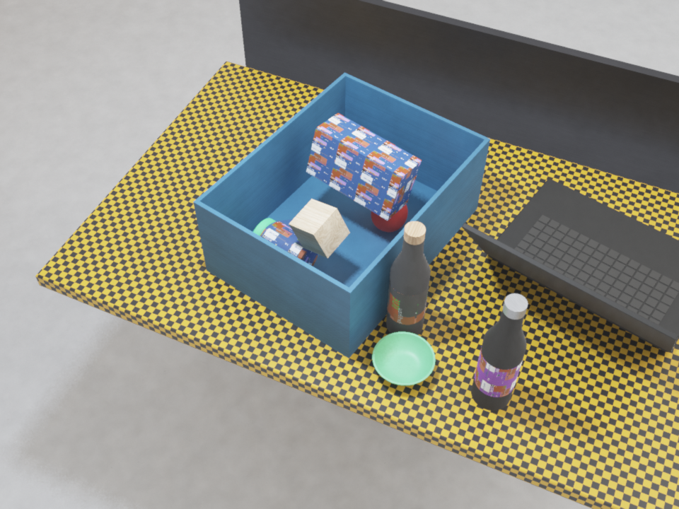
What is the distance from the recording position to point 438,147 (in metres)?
1.44

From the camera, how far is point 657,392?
124.7 centimetres

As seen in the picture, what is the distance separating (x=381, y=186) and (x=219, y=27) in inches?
82.88

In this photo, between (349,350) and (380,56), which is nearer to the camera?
(349,350)

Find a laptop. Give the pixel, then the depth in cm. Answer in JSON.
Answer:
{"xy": [594, 261], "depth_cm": 139.8}

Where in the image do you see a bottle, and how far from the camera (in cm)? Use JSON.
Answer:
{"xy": [501, 356], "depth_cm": 112.0}

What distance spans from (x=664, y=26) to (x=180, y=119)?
91.48 inches

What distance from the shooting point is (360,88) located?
1468 mm

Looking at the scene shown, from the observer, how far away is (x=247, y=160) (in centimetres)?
133.1

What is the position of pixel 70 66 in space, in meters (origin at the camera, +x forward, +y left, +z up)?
(3.045, 1.002, 0.702)

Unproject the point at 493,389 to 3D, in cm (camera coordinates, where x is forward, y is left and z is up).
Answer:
(118.2, -22.2, -19.6)

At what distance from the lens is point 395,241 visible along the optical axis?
1218 mm

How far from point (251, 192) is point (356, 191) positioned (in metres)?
0.18

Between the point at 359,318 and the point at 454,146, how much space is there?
37.5cm

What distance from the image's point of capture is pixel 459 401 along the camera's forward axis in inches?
48.71

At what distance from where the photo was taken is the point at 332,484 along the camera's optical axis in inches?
78.33

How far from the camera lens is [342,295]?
46.20 inches

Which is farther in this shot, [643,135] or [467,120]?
[467,120]

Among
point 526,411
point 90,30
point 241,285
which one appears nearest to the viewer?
point 526,411
